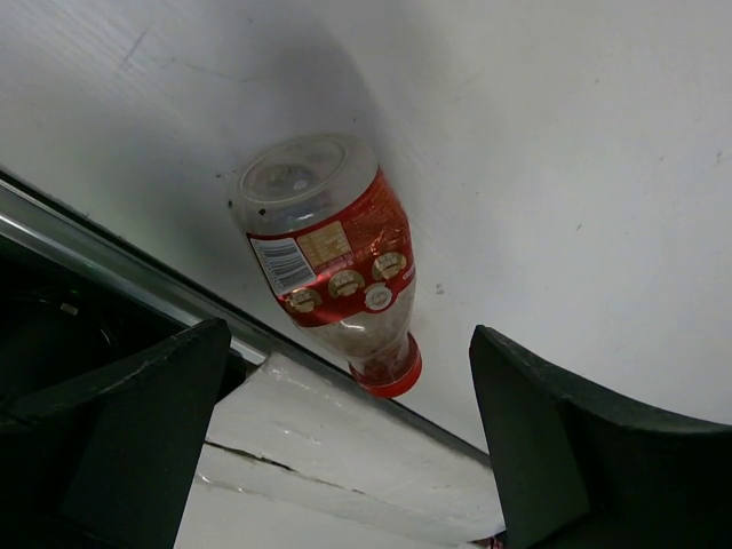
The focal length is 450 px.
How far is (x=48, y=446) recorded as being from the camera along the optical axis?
6.6 cm

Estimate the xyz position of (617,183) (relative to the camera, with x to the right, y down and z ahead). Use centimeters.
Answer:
(13.0, -4.9, 23.0)

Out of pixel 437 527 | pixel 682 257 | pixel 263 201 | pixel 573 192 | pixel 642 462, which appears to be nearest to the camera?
pixel 642 462

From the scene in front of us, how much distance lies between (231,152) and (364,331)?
0.094m

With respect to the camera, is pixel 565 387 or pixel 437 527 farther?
pixel 437 527

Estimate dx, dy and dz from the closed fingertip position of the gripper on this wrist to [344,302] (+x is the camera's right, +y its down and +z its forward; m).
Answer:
(-0.003, -0.007, 0.036)

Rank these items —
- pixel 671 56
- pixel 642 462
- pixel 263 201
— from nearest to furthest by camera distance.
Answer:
pixel 642 462
pixel 263 201
pixel 671 56

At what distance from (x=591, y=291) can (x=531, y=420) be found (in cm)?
21.7

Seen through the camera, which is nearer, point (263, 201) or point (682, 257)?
point (263, 201)

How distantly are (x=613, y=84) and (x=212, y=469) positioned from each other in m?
0.347

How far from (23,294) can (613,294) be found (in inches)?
12.70

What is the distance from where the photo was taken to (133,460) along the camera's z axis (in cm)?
9.0

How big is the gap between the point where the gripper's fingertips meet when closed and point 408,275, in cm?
5.2

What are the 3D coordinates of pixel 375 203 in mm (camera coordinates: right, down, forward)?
(3, -27, 162)

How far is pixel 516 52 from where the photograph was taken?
17.9 cm

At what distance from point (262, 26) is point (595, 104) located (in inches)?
5.75

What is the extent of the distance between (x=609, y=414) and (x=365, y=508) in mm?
401

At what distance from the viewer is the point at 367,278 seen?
7.18 inches

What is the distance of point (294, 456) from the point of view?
1.104 feet

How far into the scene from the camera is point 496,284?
26.4 centimetres

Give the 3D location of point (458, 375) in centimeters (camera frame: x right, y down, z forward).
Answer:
(6.4, 6.8, 31.5)

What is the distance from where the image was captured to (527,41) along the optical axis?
0.177 m

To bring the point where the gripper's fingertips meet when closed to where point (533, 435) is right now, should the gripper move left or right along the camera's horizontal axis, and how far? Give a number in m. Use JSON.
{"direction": "right", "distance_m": 0.041}

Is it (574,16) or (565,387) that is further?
(574,16)

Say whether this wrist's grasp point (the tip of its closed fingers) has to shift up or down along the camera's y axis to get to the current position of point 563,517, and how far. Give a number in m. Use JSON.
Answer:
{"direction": "down", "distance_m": 0.026}

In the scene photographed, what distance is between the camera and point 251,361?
26.6cm

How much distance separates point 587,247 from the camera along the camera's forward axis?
0.841 feet
